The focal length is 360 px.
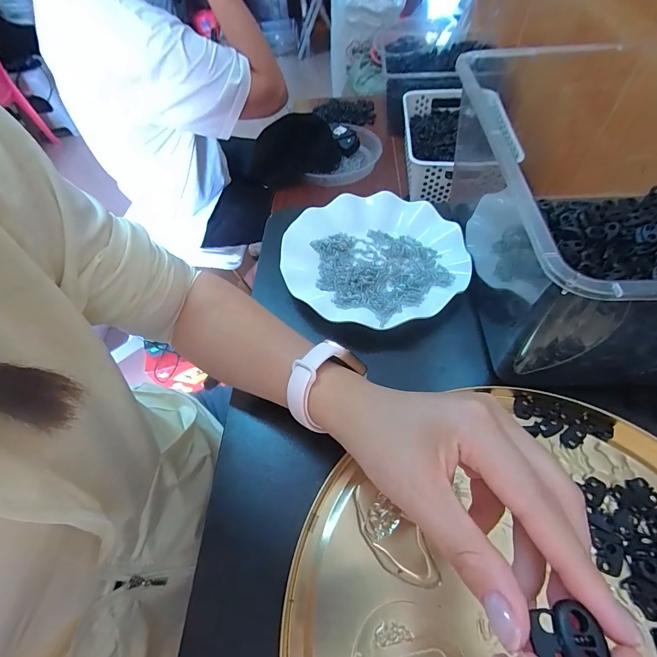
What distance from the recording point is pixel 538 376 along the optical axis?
0.932ft

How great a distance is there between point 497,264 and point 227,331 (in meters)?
0.262

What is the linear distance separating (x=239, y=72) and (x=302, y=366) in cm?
63.7

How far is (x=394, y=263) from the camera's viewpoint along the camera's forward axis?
37.6 centimetres

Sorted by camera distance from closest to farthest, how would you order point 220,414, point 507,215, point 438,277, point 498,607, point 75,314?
point 498,607, point 75,314, point 438,277, point 507,215, point 220,414

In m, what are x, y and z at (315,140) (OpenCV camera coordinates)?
(-0.029, -0.429, 0.809)

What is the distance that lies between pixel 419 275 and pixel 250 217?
75.5 cm

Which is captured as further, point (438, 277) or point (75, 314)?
point (438, 277)

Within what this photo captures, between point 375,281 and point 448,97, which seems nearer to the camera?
point 375,281

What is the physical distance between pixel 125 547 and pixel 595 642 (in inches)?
11.91

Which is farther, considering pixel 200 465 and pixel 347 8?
pixel 347 8

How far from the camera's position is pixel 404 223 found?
400 millimetres

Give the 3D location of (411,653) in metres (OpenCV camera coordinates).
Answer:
(0.047, 0.184, 0.201)

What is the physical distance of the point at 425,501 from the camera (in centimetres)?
15.5

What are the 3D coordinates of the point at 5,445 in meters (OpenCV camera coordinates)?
(-0.148, 0.054, 0.163)

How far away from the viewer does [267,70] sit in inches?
25.95

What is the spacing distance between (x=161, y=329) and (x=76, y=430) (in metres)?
0.107

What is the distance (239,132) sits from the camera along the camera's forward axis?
3.450 feet

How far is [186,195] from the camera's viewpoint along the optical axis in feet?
3.061

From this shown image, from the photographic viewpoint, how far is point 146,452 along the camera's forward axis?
291 mm

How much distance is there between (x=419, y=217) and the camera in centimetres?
39.8

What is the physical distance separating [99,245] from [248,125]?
0.965 m

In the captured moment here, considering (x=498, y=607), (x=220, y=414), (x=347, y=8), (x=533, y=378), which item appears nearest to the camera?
(x=498, y=607)
